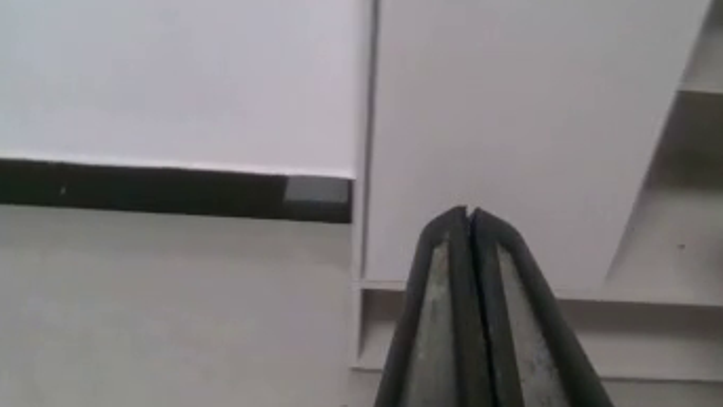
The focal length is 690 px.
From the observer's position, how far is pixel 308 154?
89.9 cm

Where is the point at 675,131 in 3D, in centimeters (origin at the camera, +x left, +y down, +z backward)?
(-39.9, -9.1, -85.5)

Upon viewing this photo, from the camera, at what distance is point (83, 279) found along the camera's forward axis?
2.773ft

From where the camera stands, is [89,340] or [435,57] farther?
[89,340]

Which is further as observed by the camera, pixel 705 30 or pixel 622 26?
pixel 705 30

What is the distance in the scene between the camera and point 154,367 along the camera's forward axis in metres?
0.752

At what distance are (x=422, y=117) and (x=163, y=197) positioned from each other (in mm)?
485

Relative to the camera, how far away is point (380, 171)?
0.588m

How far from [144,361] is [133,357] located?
0.54 inches

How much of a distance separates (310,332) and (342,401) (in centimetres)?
10.1

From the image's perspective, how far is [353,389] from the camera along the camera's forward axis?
0.746m

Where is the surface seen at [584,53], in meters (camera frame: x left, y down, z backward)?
(-0.171, -0.114, -0.524)

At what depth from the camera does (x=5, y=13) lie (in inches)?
31.74

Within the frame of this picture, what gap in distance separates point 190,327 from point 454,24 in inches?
18.76

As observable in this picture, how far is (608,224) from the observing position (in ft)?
2.044

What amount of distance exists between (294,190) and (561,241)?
0.400m

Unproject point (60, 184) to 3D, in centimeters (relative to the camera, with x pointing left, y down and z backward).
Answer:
(38.7, -2.2, -91.8)

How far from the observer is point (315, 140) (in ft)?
2.911

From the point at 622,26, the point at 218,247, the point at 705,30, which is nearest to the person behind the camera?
the point at 622,26

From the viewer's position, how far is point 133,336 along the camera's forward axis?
0.786m

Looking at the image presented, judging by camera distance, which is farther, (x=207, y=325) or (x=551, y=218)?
(x=207, y=325)

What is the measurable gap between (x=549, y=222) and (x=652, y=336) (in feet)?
0.939

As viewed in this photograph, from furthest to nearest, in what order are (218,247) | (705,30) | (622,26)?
(218,247) > (705,30) > (622,26)
